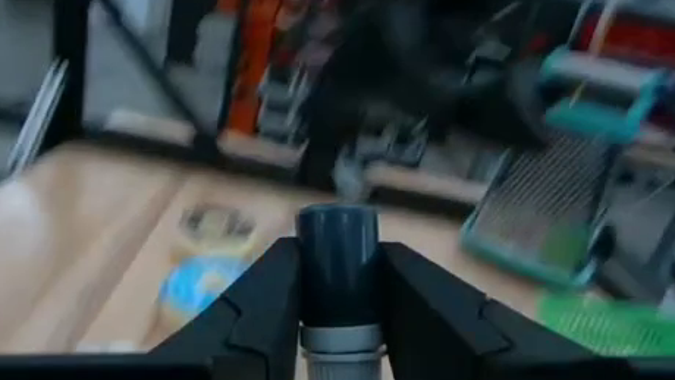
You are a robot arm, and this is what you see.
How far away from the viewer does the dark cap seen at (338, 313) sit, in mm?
96 mm
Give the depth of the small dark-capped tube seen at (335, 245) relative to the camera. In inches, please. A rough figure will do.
4 in
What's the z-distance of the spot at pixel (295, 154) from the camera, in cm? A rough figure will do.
73 cm
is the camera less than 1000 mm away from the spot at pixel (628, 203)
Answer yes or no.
No
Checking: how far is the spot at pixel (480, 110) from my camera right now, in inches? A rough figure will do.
12 in
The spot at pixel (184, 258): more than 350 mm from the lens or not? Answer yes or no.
Yes
